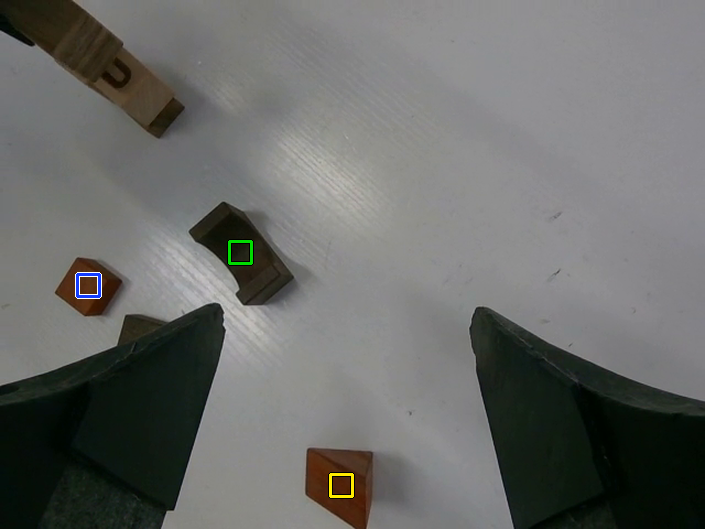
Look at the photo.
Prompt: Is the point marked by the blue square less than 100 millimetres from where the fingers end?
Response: no

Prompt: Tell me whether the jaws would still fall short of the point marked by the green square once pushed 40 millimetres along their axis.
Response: yes

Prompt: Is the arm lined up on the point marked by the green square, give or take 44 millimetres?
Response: no

